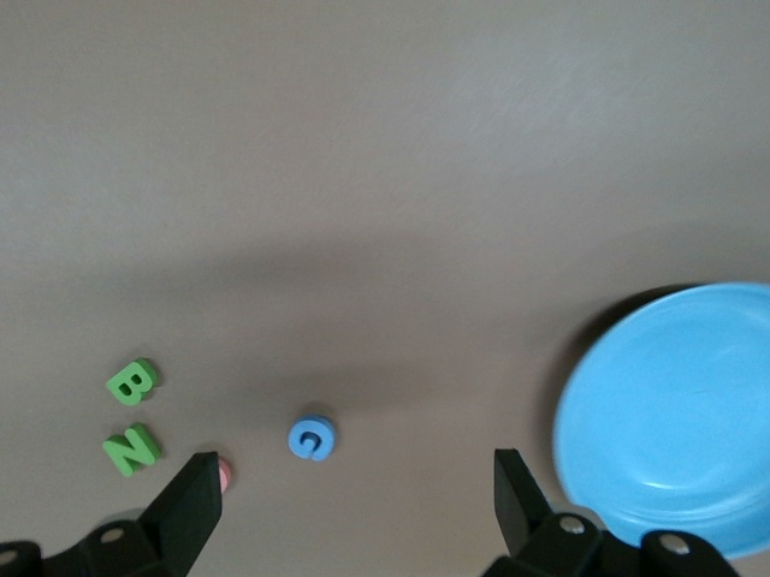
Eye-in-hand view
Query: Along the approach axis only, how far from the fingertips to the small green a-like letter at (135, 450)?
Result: ~16.6 cm
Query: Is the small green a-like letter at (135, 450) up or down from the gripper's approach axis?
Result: down
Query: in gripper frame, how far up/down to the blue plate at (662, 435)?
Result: down: 6.1 cm
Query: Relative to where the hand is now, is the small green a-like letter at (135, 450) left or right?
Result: left
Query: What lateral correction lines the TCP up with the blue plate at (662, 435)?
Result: right: 20.6 cm
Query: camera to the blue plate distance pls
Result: ~32.5 cm
